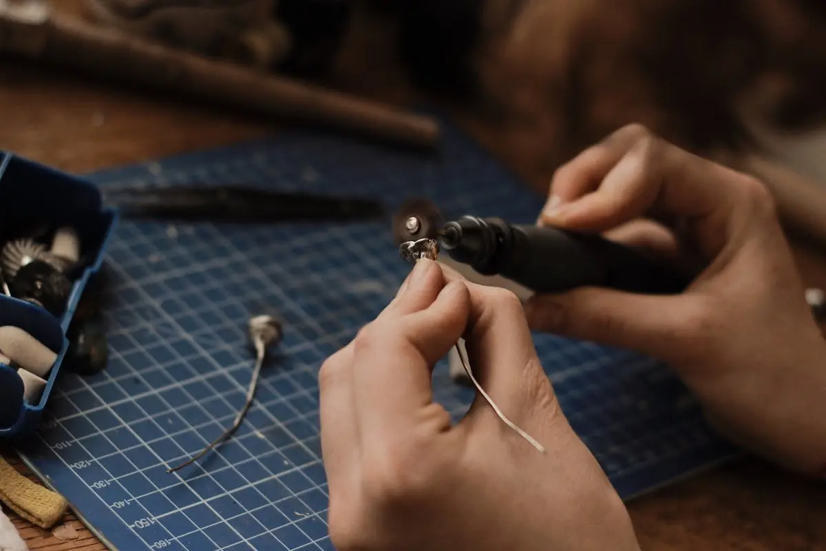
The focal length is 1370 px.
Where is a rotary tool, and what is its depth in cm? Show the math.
Pixel: (537, 253)
Endpoints: (394, 222), (689, 283)
Size in the image = sqrt((689 - 394)**2 + (283 - 222)**2) = 301 px
Actual size ~ 10.2 cm
Depth = focal length * actual size / size in the image = 1370 * 10.2 / 301 = 46.4 cm
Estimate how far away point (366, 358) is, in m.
0.39
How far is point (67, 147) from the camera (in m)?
0.59
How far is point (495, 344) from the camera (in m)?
0.41
